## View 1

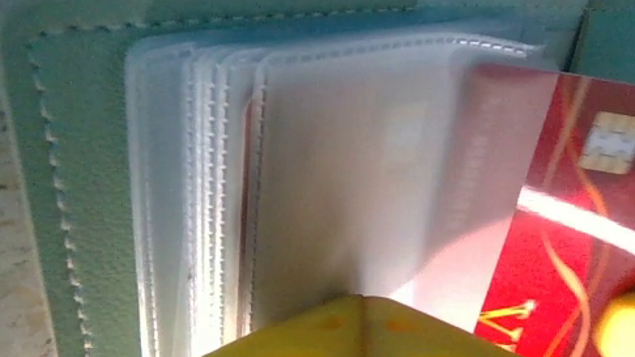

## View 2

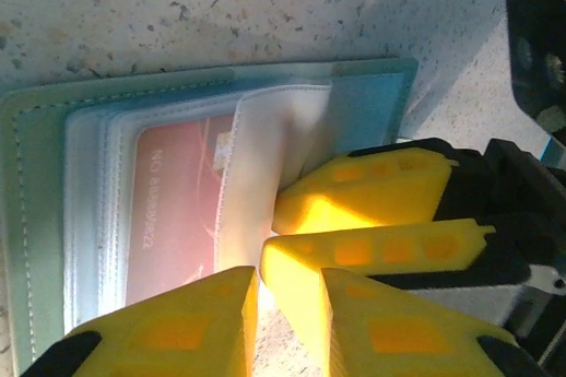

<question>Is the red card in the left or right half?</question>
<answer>Left.</answer>
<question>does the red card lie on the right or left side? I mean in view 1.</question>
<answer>Right.</answer>
